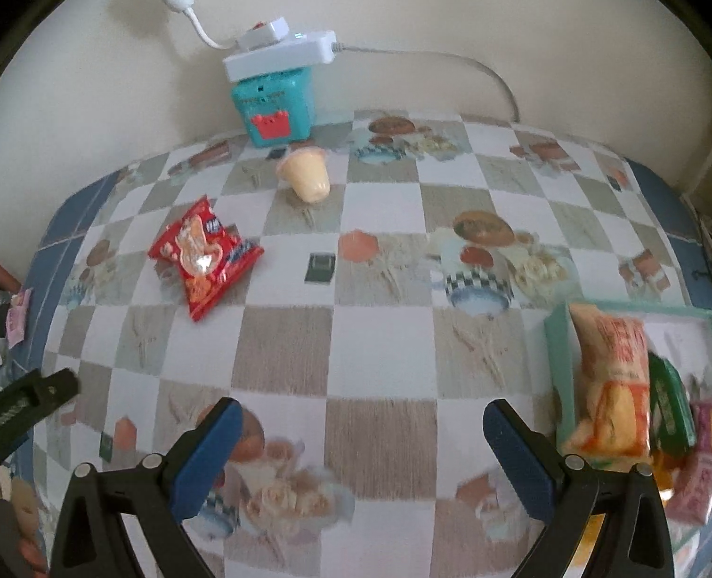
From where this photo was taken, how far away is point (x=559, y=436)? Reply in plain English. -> In this image, the depth of point (x=559, y=436) is roughly 130 mm.
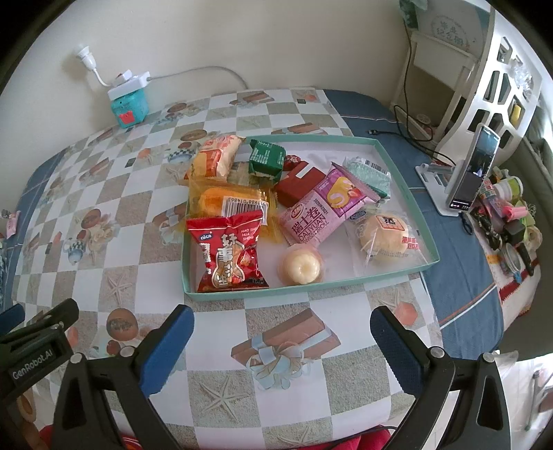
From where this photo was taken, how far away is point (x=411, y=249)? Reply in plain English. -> In this image, the depth of point (x=411, y=249) is roughly 191 mm.
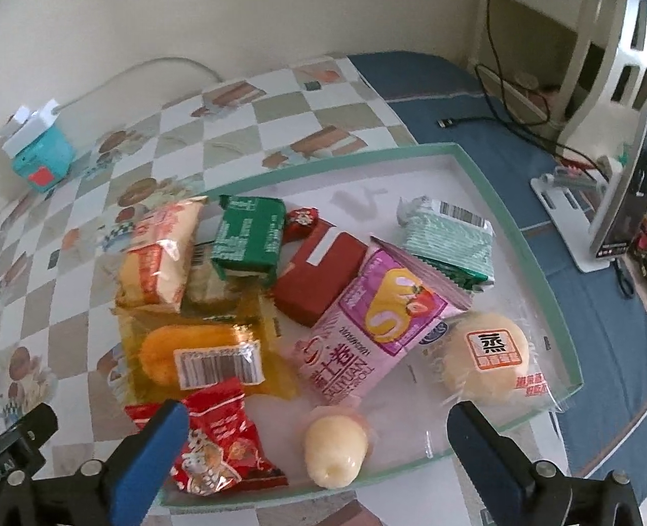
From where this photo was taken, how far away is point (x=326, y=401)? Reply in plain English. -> In this image, the depth of point (x=326, y=401) is roughly 165 mm.
